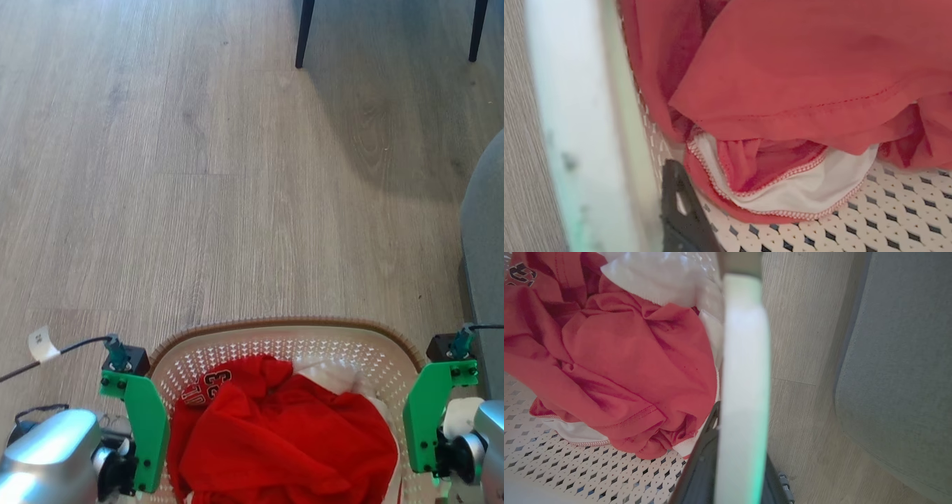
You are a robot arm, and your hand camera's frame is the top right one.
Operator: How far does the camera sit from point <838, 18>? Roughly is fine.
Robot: Roughly 0.12m
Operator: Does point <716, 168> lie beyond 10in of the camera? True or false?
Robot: False
